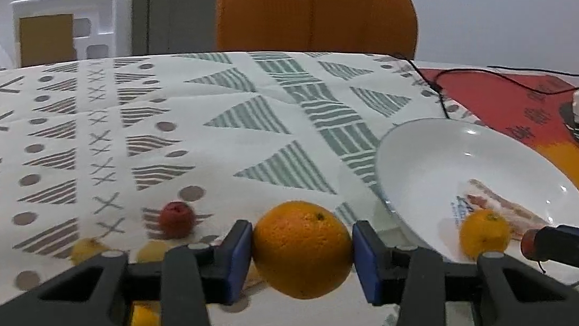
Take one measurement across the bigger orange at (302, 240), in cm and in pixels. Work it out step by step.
True span ~ 3.5 cm
Edges: (302, 201), (302, 298)
Span in the image = 298 - 201 = 97 px
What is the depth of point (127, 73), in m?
0.42
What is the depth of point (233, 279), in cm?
10.2
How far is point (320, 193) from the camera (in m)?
0.30
